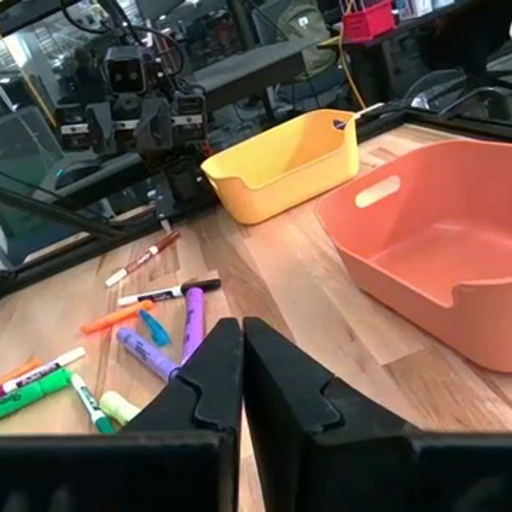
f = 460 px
Is the orange bin @ x=487, y=232 found on the right side of the jaws from the camera's view? yes
Is the yellow marker @ x=117, y=407 found on the right side of the jaws from the camera's view? no
Forward gap along the tool axis between gripper tips and the yellow marker @ x=117, y=407? Answer in millimetres. Roughly is fine. 202
In the gripper's frame of reference, is the yellow marker @ x=117, y=407 up or down from the jaws' axis, and how much? Answer in millimetres. Roughly is fine. 183 down
What's the along-axis gap between the gripper tips and the orange bin @ x=487, y=232? Answer in millimetres. Roughly is fine. 273
